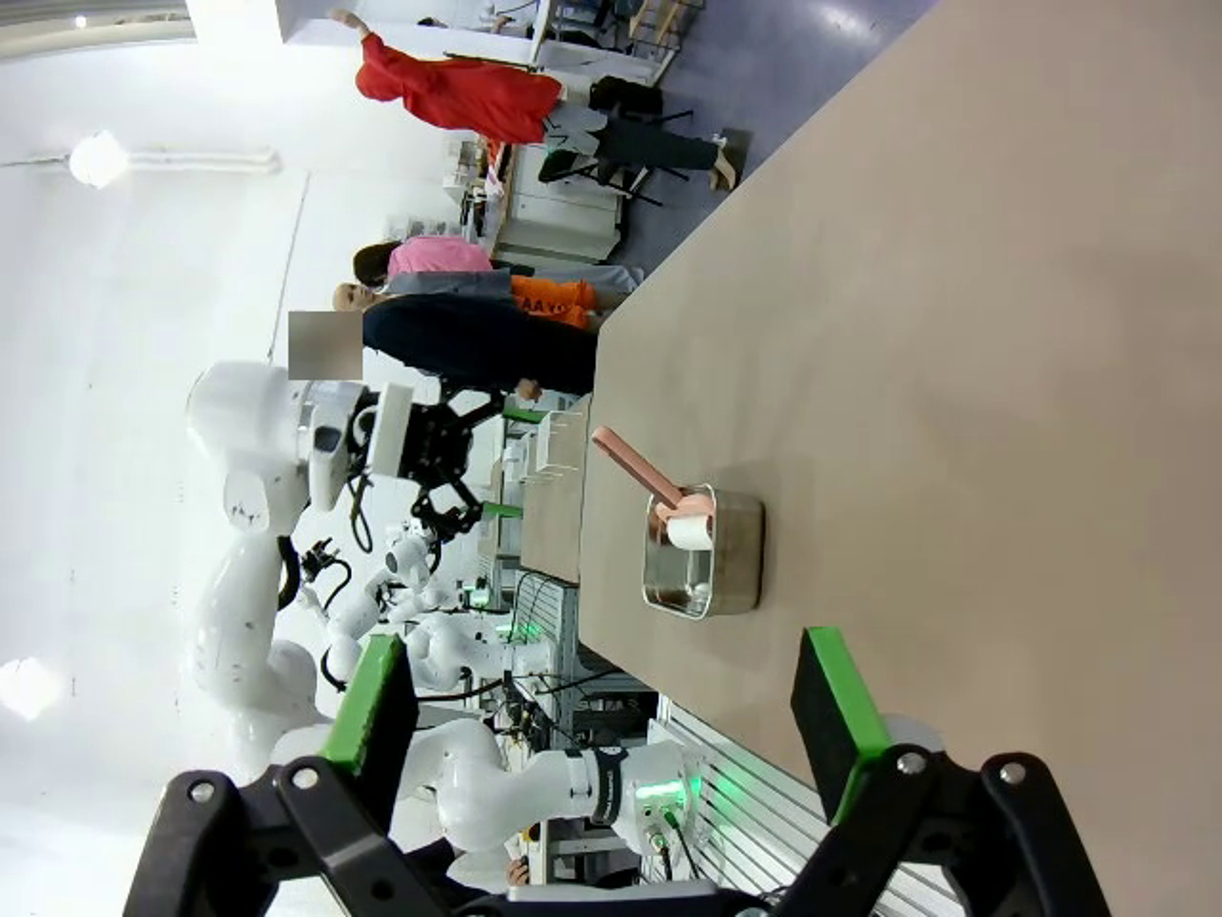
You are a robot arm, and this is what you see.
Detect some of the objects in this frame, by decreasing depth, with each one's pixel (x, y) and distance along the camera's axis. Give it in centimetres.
1. metal container: [694, 585], 75.9 cm
2. white cylinder: [688, 532], 69.1 cm

